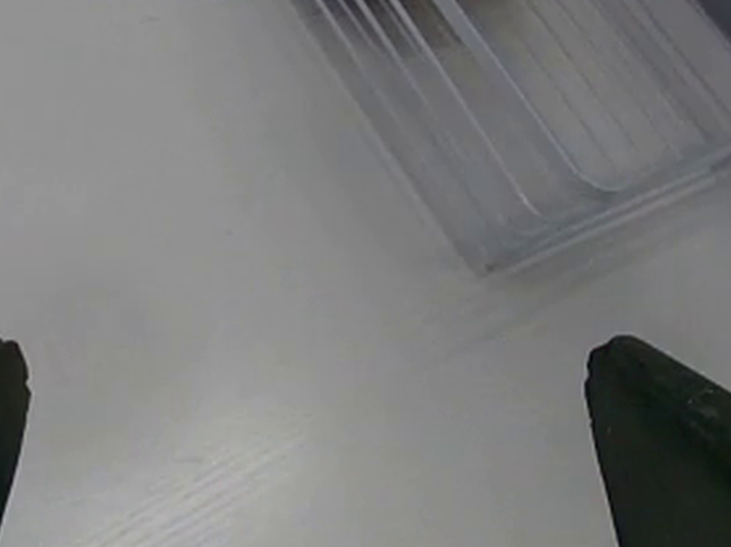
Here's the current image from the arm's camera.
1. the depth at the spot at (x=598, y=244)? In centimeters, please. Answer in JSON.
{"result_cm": 62.2}
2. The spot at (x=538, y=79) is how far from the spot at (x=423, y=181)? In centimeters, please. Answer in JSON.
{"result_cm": 14.8}
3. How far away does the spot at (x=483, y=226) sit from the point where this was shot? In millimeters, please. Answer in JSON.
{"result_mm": 587}
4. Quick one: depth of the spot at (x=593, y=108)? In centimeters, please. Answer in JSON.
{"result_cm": 68.8}
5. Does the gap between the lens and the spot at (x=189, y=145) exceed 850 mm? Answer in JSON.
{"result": false}
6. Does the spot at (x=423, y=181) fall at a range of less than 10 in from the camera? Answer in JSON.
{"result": false}
